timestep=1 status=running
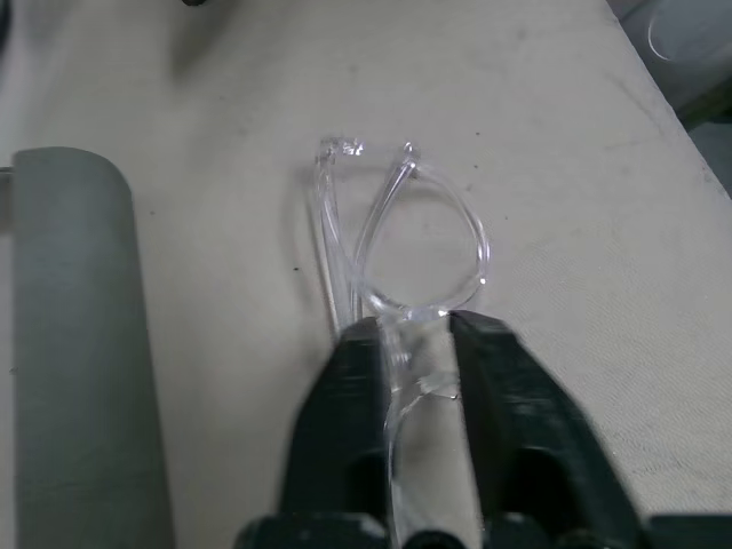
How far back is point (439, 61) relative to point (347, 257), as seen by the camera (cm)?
2.8cm.

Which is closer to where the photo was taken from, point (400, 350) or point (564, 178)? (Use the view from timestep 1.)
Point (400, 350).

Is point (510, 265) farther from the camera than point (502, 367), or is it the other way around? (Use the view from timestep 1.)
Point (510, 265).

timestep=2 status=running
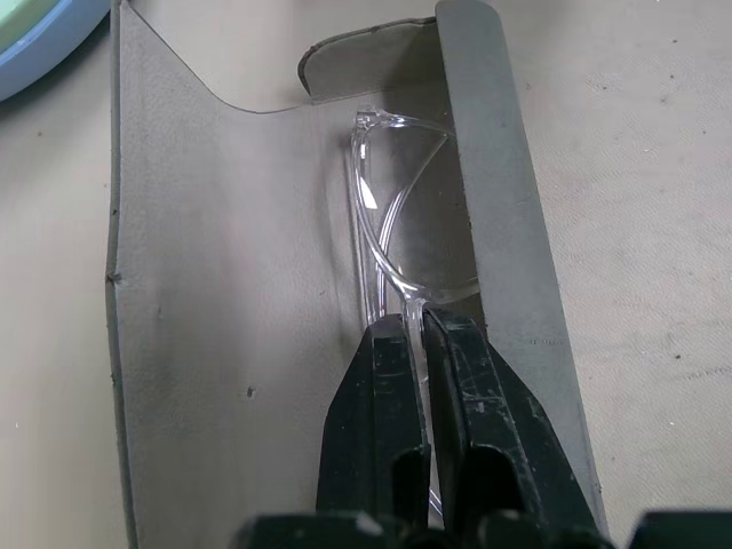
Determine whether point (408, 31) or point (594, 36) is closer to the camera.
Point (408, 31).

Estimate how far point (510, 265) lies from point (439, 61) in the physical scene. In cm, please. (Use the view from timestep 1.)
7.9cm.

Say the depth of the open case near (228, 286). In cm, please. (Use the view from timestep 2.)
12.2cm.

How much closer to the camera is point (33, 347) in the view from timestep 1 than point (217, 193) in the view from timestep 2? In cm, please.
3.1cm.

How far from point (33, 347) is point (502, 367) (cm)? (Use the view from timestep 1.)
9.7cm.

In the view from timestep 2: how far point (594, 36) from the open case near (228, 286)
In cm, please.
13.4cm.

